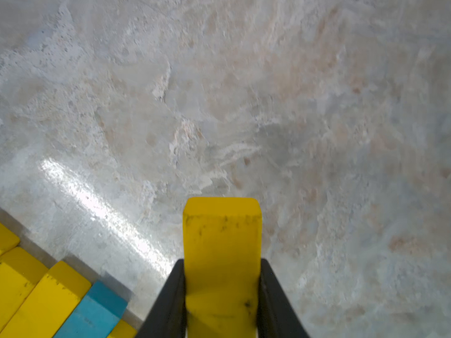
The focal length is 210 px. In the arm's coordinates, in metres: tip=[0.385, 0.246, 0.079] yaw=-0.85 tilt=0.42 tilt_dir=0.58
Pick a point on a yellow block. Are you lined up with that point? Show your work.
Yellow block: pixel (222, 229)
Spot straight below the gripper: (226, 271)
Gap right in the picture ≈ -0.003 m
Gap up in the picture ≈ 0.024 m
Picture right, in the arm's axes = (cos(yaw), sin(yaw)) = (cos(-0.85), sin(-0.85)) = (0.660, -0.751)
Picture up, in the arm's axes = (-sin(yaw), cos(yaw)) = (0.751, 0.660)
Move = gap right · picture right + gap up · picture up = -0.003 · (0.660, -0.751) + 0.024 · (0.751, 0.660) = (0.016, 0.018) m
Target = tip + move = (0.385, 0.246) + (0.016, 0.018) = (0.401, 0.264) m
Distance to move = √(0.016² + 0.018²) = 0.024 m
Lined up (within 0.02 m)? 0.024 ≥ 0.02, so no
